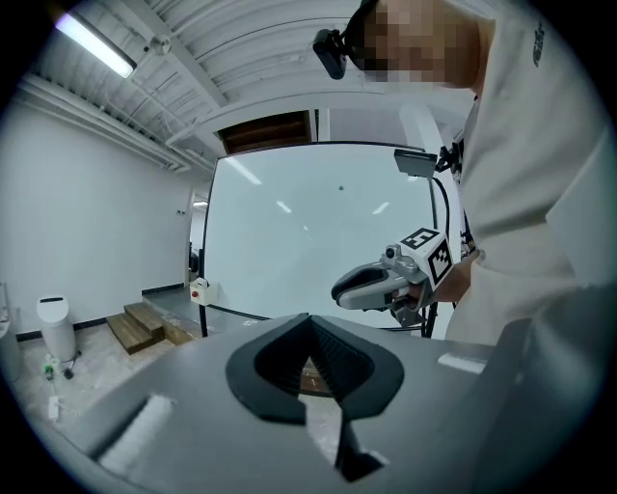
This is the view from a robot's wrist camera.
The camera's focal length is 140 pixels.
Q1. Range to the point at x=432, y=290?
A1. Roughly 17.5 cm from the viewpoint.

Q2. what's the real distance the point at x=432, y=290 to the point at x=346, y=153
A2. I get 69.5 cm.

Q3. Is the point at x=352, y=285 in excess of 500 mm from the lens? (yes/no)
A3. no

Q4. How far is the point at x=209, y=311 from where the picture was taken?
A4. It's about 176.1 cm away.

